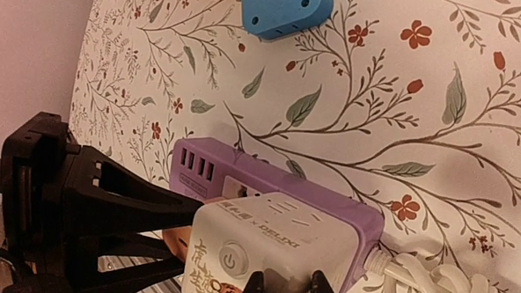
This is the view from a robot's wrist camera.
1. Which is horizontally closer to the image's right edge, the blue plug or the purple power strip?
The blue plug.
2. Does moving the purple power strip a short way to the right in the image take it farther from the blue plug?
No.
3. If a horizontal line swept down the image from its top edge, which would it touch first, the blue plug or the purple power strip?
The blue plug.
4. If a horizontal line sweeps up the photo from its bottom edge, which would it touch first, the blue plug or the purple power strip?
The purple power strip.
